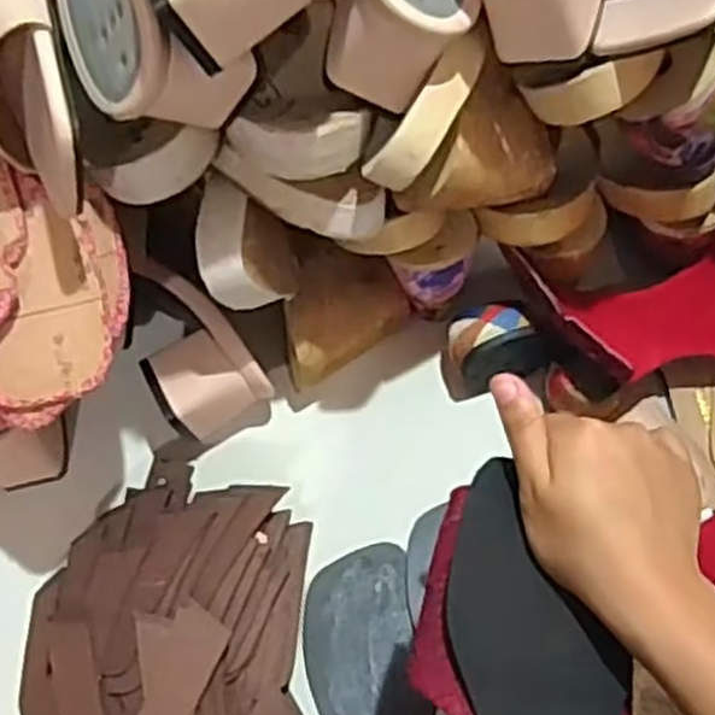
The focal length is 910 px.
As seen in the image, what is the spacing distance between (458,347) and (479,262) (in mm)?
95

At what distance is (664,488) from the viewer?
0.364m

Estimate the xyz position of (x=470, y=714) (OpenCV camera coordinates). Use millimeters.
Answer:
(46, 145, 347)

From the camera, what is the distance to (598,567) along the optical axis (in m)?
0.349

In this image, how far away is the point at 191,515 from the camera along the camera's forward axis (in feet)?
1.723

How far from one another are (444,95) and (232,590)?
0.925 ft

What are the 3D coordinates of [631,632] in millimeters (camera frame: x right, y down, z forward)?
(108, 108, 338)

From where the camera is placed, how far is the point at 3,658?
539mm

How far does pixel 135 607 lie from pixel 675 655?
0.295m

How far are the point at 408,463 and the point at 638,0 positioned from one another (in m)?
0.291

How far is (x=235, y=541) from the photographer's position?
517mm

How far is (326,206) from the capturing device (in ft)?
1.598

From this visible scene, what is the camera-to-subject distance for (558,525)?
1.190ft

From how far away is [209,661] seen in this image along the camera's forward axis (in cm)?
48.1

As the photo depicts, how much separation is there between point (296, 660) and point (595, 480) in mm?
246

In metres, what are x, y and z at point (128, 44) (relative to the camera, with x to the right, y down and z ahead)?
(-0.095, -0.129, 0.411)

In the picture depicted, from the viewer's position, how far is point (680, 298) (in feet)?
1.920
